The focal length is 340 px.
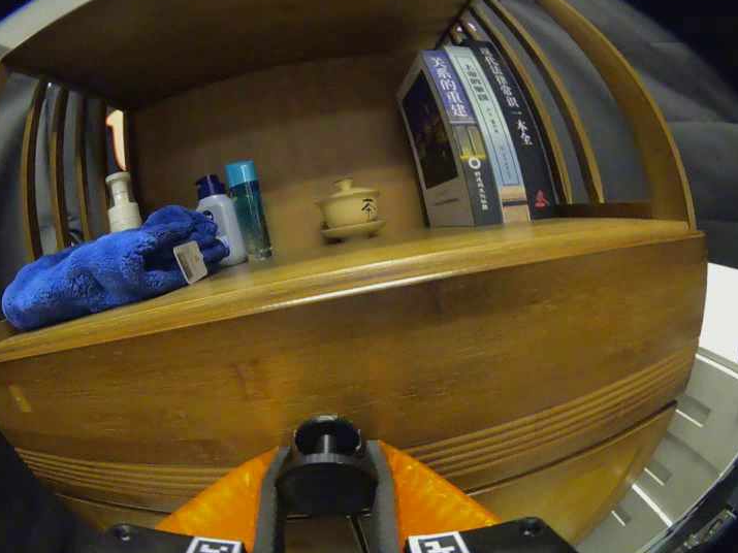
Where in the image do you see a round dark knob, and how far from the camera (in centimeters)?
(326, 470), 9.7 centimeters

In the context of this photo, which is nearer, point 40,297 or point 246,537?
point 246,537

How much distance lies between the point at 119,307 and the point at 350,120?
475 mm

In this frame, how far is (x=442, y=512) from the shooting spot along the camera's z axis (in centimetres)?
8.0

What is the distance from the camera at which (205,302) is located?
132mm

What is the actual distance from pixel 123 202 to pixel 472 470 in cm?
51.4

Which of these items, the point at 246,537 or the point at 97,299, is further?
the point at 97,299

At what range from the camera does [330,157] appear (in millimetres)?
507

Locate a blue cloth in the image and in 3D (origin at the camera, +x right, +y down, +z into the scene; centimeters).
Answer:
(109,268), at (-16.2, -1.2, 16.9)

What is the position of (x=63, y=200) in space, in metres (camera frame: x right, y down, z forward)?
(-0.356, -0.125, 0.272)

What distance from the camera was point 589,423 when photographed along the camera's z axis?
0.15m

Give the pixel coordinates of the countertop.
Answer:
(444,249)

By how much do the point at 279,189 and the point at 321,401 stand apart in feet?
1.47

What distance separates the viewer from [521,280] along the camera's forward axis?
0.467ft

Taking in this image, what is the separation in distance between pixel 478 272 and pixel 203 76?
23.49 inches

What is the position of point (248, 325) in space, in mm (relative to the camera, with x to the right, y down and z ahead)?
(-49, 22, 131)

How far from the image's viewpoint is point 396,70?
489 mm

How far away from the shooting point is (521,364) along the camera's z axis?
0.15 metres

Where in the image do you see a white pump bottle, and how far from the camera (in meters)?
[122, 203], 0.368 meters

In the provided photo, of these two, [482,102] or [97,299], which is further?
[482,102]

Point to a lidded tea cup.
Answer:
(351, 208)

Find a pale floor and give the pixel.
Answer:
[702, 419]

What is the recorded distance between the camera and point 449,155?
1.148 feet
